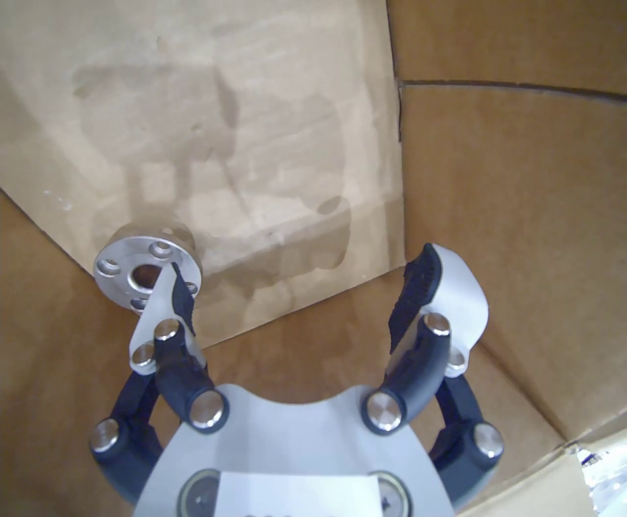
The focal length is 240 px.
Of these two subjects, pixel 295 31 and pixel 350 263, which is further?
pixel 350 263

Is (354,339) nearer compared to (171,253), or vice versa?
(171,253)

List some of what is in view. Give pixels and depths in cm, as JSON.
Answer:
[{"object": "smooth brown cardboard box", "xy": [295, 122], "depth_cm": 12.5}]

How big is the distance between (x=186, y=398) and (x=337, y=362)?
0.446ft

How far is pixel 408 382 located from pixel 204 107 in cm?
14.0

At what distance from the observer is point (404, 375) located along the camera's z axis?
62mm

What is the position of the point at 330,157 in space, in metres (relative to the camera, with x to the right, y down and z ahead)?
(0.017, -0.056, 0.141)

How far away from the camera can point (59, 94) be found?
3.70 inches

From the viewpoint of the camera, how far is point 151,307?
0.091 meters

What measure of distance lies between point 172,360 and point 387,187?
0.158m

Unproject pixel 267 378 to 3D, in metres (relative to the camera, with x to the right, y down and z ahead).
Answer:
(-0.027, 0.099, 0.177)

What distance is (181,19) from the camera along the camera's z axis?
9.2 cm

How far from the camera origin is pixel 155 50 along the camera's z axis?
0.312 ft

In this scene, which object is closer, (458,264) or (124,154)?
(458,264)

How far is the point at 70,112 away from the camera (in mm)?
99

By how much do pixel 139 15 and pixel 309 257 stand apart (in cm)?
15.6

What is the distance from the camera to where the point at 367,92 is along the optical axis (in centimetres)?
12.8

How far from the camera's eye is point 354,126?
0.444ft
